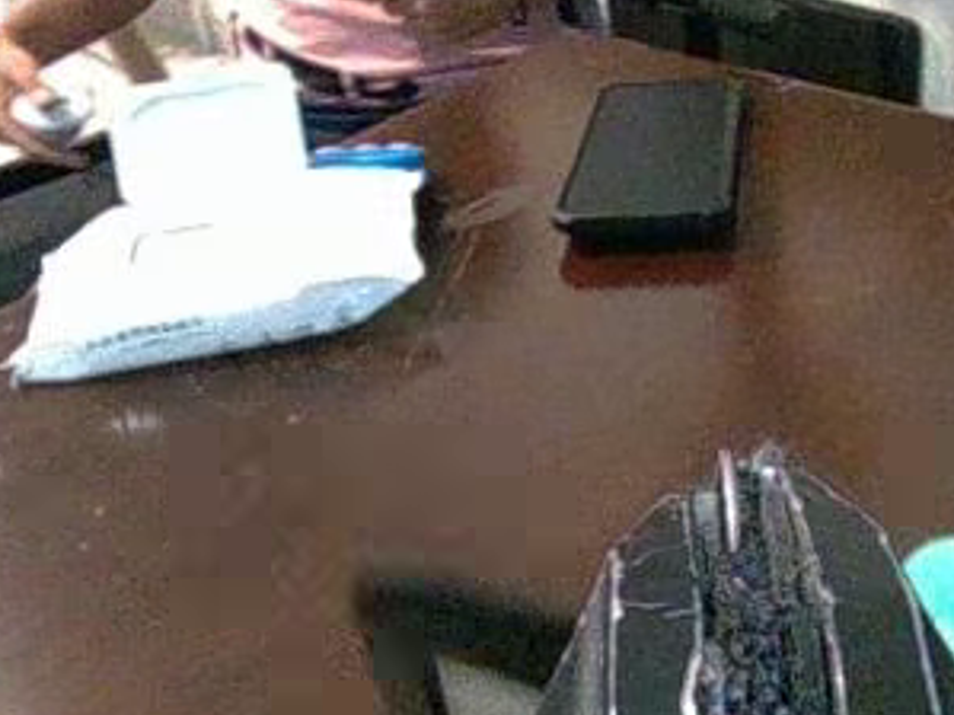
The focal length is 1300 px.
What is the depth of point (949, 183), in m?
0.56
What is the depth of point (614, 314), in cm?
51.0
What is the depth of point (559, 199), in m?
0.56
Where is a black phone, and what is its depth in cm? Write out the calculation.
Position in the image: (652, 183)
Edge pixels: (575, 164), (738, 164)
Size in the image = 738 - 575 = 163 px
True size ≈ 7.4 cm
Depth = focal length × true size / size in the image = 1300 × 7.4 / 163 = 59.0 cm
